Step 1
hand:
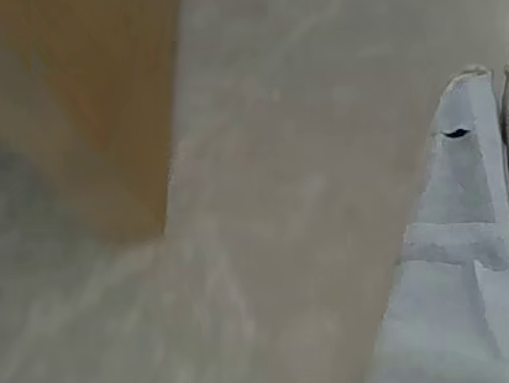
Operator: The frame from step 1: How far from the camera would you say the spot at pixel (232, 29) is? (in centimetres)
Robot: Along the camera's viewing axis, the spot at pixel (232, 29) is 92.3 cm out.
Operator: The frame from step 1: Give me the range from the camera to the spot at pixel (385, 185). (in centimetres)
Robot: The distance between the lens and the spot at pixel (385, 185) is 79.6 cm.
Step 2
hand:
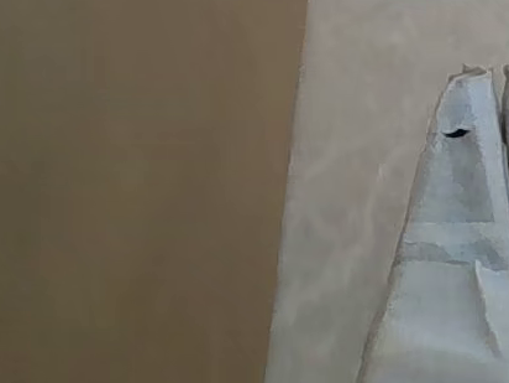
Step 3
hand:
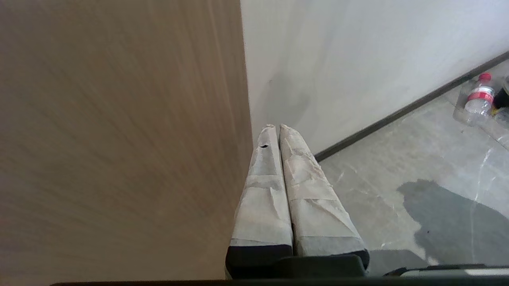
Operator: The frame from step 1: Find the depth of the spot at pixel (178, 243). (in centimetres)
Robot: The distance from the camera to the spot at pixel (178, 243) is 81.6 cm.
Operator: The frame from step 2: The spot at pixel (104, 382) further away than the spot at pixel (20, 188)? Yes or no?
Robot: yes
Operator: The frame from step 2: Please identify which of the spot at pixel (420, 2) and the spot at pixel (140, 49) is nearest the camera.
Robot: Of the spot at pixel (140, 49) and the spot at pixel (420, 2), the one nearer the lens is the spot at pixel (140, 49).
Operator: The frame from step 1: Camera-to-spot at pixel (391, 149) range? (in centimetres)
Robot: The distance from the camera to the spot at pixel (391, 149) is 81.1 cm.
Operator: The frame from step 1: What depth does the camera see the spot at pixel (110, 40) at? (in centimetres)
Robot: The camera is separated from the spot at pixel (110, 40) by 71.5 cm.
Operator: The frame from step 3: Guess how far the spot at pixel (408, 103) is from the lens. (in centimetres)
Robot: The camera is separated from the spot at pixel (408, 103) by 82.6 cm.
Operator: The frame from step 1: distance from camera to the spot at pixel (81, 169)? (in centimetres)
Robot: From where the picture was taken, the spot at pixel (81, 169) is about 67.1 cm away.
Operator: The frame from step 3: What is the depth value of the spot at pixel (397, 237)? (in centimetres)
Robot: The spot at pixel (397, 237) appears at a camera distance of 68.3 cm.
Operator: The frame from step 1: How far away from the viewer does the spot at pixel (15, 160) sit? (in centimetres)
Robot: In camera coordinates, the spot at pixel (15, 160) has a depth of 90.0 cm.
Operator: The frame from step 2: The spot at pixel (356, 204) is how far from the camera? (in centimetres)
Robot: The z-distance from the camera to the spot at pixel (356, 204) is 79.5 cm.
